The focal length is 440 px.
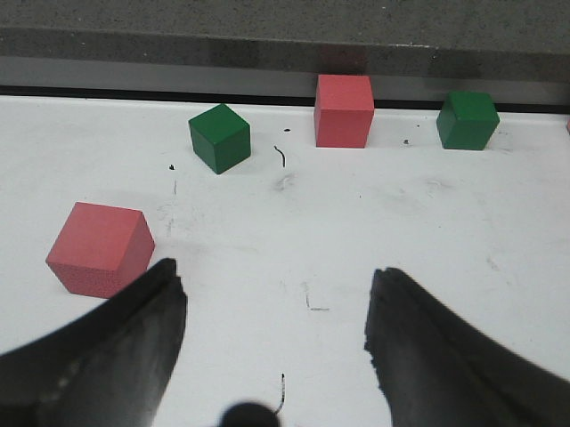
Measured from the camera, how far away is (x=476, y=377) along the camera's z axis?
0.070 m

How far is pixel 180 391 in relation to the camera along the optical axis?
1.133 feet

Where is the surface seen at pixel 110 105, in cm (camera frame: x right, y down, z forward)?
(-21.6, -10.9, 54.3)

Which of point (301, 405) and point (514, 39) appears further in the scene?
point (514, 39)

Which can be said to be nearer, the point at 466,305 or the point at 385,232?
the point at 466,305

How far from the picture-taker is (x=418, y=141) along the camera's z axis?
52.9 centimetres

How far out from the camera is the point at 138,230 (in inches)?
14.79

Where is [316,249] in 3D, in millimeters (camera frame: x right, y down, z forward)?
(31, 55, 431)

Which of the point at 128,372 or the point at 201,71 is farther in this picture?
the point at 201,71

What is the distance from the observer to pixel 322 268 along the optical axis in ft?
1.374

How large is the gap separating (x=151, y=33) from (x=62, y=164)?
17.3 centimetres

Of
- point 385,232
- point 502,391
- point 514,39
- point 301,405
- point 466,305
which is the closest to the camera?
point 502,391

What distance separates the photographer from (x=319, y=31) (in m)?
0.496

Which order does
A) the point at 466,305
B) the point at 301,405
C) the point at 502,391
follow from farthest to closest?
the point at 466,305 > the point at 301,405 > the point at 502,391

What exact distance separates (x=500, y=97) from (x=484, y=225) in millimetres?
192

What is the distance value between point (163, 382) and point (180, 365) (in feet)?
0.912

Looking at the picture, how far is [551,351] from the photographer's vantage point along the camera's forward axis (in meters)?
0.380

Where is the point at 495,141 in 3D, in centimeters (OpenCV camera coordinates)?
(25.5, -6.3, 53.4)

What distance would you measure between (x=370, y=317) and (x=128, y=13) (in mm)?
493

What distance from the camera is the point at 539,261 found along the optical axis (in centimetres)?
43.4

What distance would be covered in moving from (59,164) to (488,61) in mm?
495

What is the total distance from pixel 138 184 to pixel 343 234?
0.736ft

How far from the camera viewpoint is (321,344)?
373 mm
